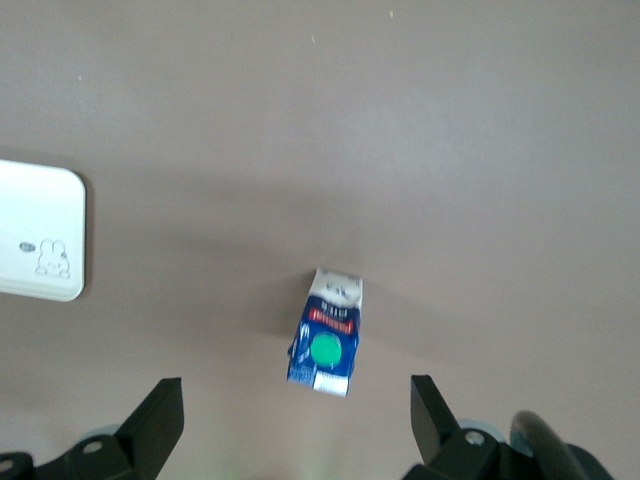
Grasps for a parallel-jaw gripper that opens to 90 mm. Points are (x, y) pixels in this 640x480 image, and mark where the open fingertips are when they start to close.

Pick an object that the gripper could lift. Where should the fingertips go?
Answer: [[288, 335], [361, 355]]

